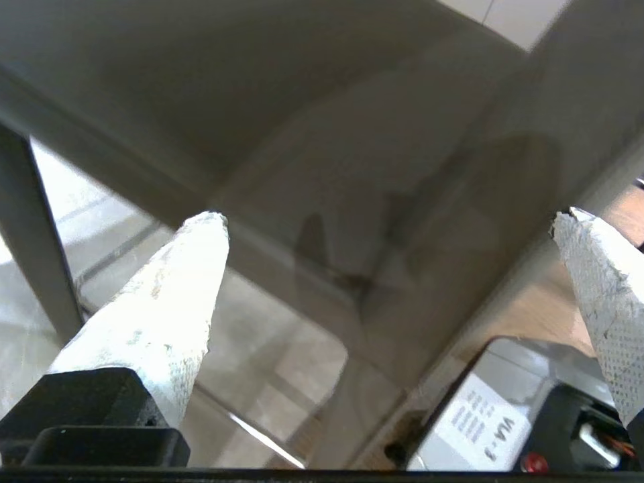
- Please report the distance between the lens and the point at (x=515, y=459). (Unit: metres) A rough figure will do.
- 0.51 metres
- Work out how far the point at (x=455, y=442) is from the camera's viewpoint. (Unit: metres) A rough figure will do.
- 0.52 metres
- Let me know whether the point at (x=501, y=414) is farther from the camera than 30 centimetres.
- yes
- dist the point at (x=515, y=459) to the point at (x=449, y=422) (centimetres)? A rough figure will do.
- 9 centimetres
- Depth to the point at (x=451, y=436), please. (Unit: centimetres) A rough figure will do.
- 52 centimetres
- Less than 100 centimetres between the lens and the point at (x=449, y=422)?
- yes
